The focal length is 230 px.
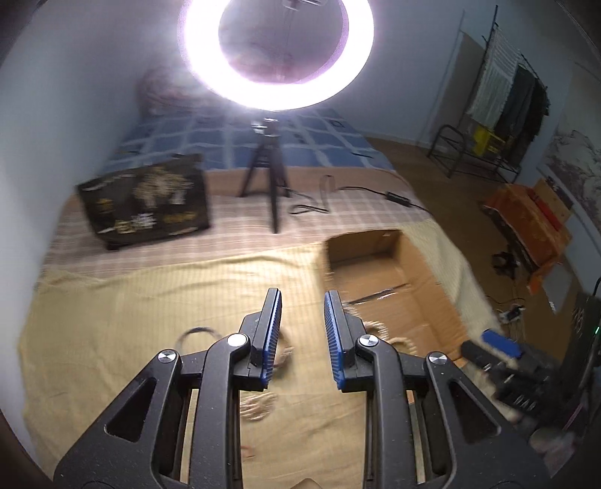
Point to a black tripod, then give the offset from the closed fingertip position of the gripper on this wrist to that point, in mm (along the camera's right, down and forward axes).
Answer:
(272, 188), offset (-50, -121, 276)

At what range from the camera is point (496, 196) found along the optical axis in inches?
48.42

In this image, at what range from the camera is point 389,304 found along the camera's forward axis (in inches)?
13.85

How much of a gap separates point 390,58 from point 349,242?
1751 mm

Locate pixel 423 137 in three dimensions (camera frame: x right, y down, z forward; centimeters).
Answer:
(121.6, -98.7, 191.1)

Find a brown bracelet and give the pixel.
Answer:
(284, 354)

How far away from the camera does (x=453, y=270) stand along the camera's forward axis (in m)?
0.425

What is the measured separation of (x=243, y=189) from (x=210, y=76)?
267 millimetres

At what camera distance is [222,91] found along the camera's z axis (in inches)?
10.29

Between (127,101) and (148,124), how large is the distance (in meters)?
0.159

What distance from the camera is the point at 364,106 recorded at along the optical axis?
5.238 feet

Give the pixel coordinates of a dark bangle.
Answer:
[197,335]

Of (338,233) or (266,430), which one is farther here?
(338,233)

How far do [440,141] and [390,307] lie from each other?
233.7cm

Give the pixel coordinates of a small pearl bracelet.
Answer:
(259, 404)

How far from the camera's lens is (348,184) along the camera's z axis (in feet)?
1.912

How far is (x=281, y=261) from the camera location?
382mm

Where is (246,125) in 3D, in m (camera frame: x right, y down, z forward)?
(-0.213, -0.433, 0.811)

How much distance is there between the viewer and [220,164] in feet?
1.933

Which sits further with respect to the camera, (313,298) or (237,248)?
(237,248)

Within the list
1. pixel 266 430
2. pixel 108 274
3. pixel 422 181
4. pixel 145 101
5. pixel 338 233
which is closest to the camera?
pixel 266 430

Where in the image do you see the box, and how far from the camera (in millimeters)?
(394,286), 377 millimeters
